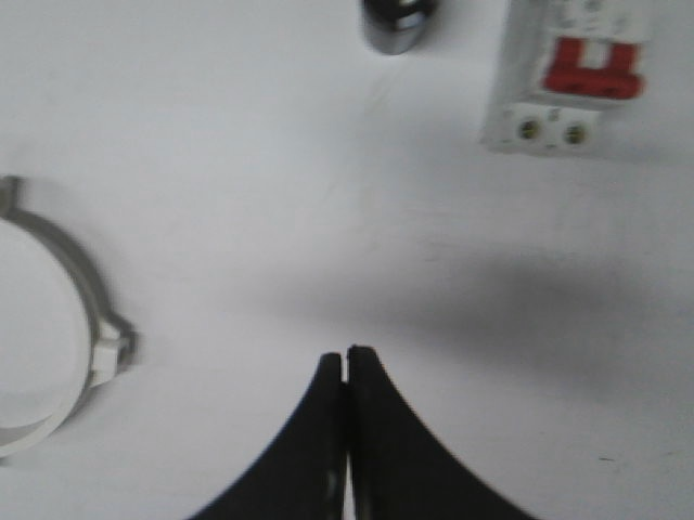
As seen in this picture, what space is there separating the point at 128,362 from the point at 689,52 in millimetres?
303

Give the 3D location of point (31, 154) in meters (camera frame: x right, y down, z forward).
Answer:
(-0.146, -0.044, 0.253)

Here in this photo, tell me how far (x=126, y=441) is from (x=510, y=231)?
22.1cm

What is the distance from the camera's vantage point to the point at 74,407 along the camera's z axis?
10.51 inches

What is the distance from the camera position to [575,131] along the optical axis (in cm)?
22.7

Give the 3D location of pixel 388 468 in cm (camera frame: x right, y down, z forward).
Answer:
(0.6, 2.9, 7.1)

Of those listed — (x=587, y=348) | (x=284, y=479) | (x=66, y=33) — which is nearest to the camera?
(x=284, y=479)

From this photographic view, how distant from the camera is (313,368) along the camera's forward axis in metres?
0.27

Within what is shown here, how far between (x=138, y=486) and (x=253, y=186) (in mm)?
169

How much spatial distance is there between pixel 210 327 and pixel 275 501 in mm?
210

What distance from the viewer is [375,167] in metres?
0.25

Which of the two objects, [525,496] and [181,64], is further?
[525,496]

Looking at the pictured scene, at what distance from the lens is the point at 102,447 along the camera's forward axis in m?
0.28

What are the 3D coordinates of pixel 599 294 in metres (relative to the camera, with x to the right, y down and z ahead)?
(0.124, 0.023, 0.262)

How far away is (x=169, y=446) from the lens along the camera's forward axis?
277 mm

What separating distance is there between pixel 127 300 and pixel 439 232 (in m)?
0.16

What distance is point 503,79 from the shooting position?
23.2 cm

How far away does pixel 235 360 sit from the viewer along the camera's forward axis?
26.9 centimetres

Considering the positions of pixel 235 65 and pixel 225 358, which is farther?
pixel 225 358

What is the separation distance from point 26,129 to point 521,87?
0.22 metres

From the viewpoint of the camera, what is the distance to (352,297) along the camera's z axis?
0.863ft

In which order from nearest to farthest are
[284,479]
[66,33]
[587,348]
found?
1. [284,479]
2. [66,33]
3. [587,348]
